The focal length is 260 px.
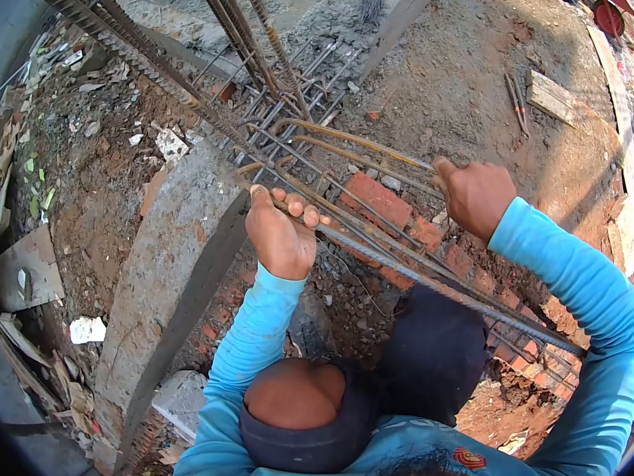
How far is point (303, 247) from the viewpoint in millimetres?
301

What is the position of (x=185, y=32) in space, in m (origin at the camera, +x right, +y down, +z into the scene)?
(-0.320, -0.456, 0.392)

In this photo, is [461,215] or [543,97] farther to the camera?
[543,97]

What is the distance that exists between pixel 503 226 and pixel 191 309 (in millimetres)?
582

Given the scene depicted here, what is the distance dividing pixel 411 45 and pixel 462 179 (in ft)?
1.66

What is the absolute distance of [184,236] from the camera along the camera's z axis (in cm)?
40.5

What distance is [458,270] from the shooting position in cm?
54.5

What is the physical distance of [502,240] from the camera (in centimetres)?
22.0

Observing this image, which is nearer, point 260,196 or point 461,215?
point 461,215

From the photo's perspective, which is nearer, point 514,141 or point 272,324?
point 272,324

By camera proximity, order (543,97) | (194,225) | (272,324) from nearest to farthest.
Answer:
1. (272,324)
2. (194,225)
3. (543,97)

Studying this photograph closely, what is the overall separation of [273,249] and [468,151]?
57.9 centimetres

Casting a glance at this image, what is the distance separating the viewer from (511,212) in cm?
21.5

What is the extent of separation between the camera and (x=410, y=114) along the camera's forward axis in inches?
21.56

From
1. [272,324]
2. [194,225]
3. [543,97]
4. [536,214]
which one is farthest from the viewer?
[543,97]

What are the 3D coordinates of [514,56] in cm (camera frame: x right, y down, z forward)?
(64.6, -56.3, 48.2)

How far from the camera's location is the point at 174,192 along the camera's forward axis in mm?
409

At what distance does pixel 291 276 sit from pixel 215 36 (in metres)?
0.52

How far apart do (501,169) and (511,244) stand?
89 mm

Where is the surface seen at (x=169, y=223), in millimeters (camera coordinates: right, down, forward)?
(-264, -18, 405)

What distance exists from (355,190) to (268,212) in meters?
0.31

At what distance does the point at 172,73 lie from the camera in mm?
176

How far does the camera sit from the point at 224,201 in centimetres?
40.2
